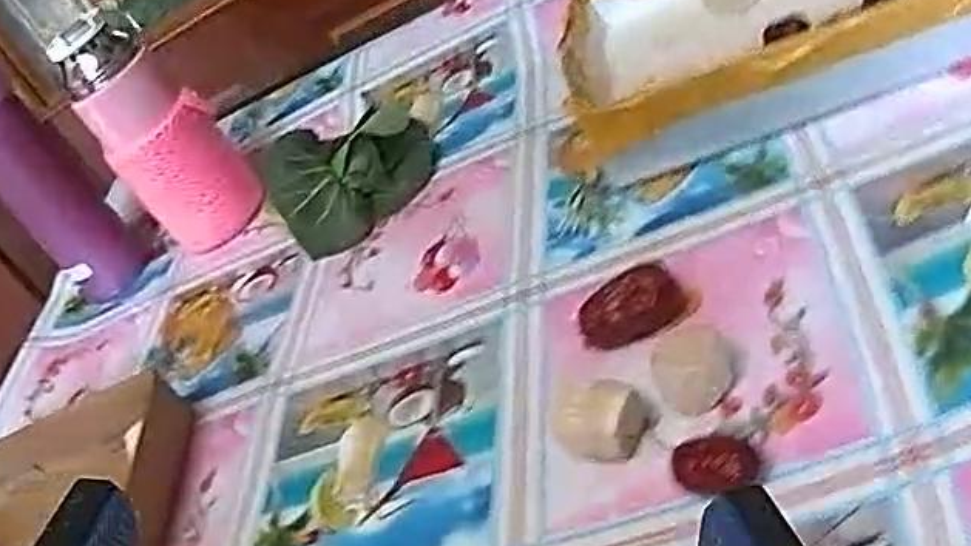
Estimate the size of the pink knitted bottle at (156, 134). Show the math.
Real size ≈ 18.2 cm
Edge pixels: (80, 31), (233, 236)
Apparent size = √((233 - 80)² + (236 - 31)²) = 256 px
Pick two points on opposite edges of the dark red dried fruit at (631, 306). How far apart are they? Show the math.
Real size ≈ 4.4 cm
Edge pixels: (581, 335), (676, 281)
Apparent size = √((676 - 581)² + (335 - 281)²) = 109 px
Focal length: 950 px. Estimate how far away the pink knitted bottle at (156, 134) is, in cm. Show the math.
Distance = focal length · real size / apparent size = 950 · 18.2 / 256 = 67.5 cm
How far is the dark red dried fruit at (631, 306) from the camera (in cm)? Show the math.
Distance = focal length · real size / apparent size = 950 · 4.4 / 109 = 38.3 cm
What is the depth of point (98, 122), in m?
0.63
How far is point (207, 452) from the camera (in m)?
0.49
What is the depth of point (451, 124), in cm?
62.2
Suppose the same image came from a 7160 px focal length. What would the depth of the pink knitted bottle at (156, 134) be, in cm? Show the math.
Distance = focal length · real size / apparent size = 7160 · 18.2 / 256 = 509.0 cm
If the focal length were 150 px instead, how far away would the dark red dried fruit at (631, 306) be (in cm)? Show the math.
Distance = focal length · real size / apparent size = 150 · 4.4 / 109 = 6.1 cm
